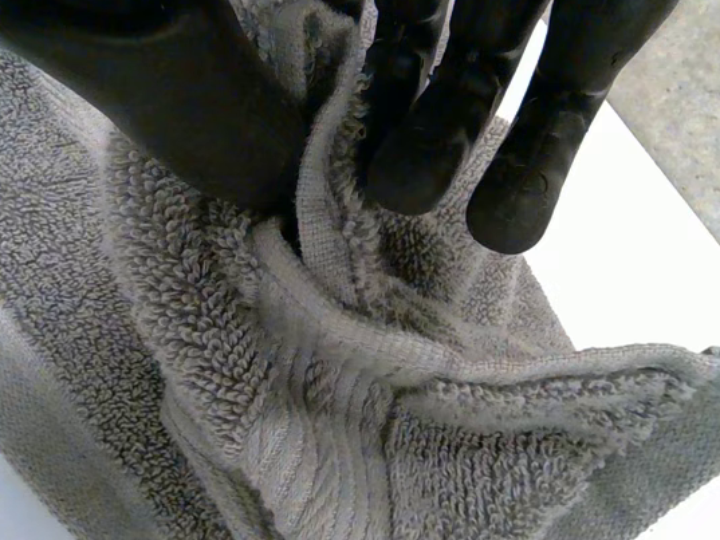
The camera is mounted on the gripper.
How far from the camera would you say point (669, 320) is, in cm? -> 45.6 cm
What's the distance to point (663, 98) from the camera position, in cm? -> 60.8 cm
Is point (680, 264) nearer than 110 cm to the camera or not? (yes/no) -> yes
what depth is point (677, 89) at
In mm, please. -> 596 mm
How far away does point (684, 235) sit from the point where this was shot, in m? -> 0.558 m
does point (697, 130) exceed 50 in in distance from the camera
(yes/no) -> no
